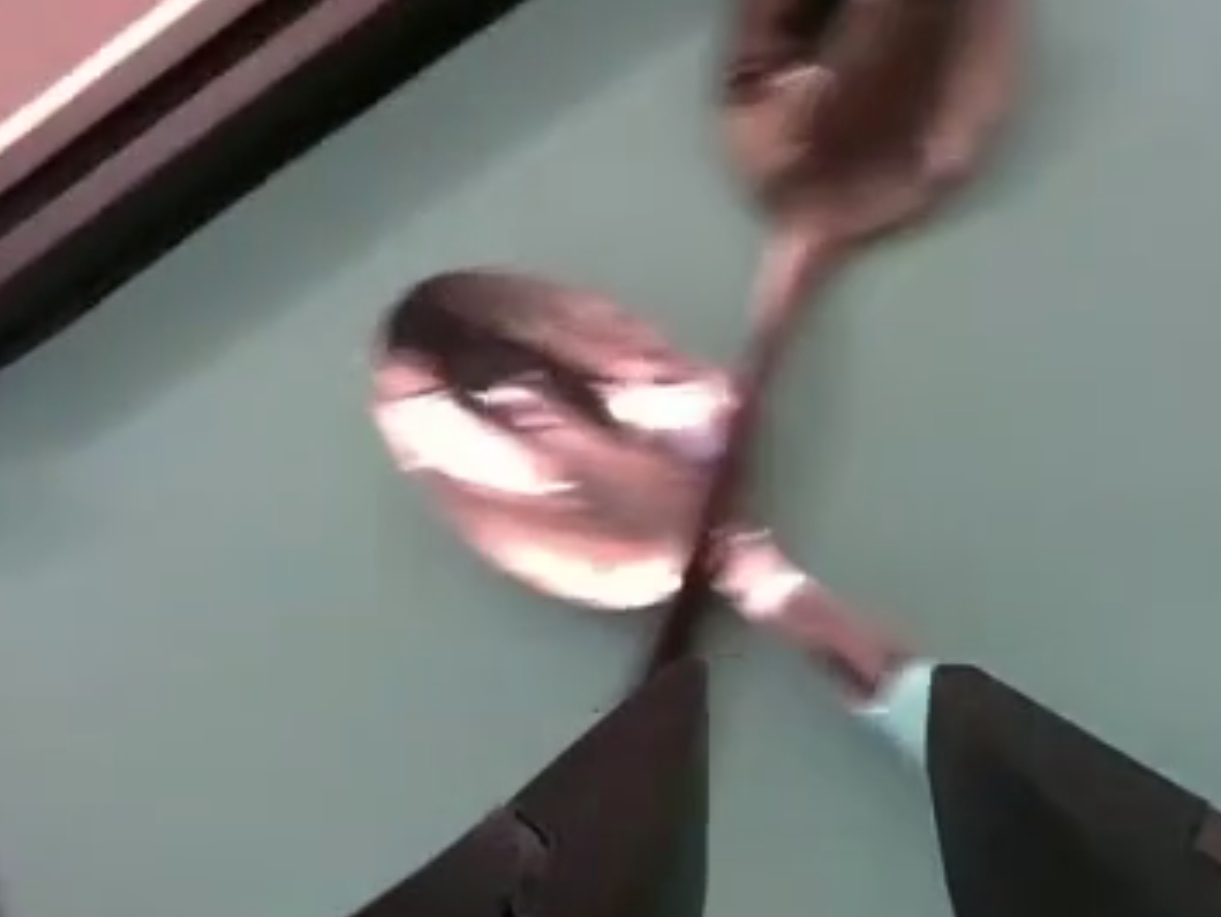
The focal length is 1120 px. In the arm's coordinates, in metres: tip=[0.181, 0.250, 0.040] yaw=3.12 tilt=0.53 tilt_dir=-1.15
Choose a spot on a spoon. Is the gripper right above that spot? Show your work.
Spoon: pixel (873, 36)
Going straight down, the gripper lands at: (875, 696)
Error right in the image ≈ 0.003 m
Error up in the image ≈ 0.088 m
Image right, in the arm's axes = (cos(yaw), sin(yaw)) = (cos(3.12), sin(3.12)) = (-1.000, 0.022)
Image up, in the arm's axes = (-sin(yaw), cos(yaw)) = (-0.022, -1.000)
Move = error right × image right + error up × image up = 0.003 × (-1.000, 0.022) + 0.088 × (-0.022, -1.000) = (-0.005, -0.088) m
Target = tip + move = (0.181, 0.250) + (-0.005, -0.088) = (0.176, 0.162) m
Length of the move = √((-0.005)² + (-0.088)²) = 0.088 m
Lined up (within 0.02 m)? 0.088 ≥ 0.02, so no
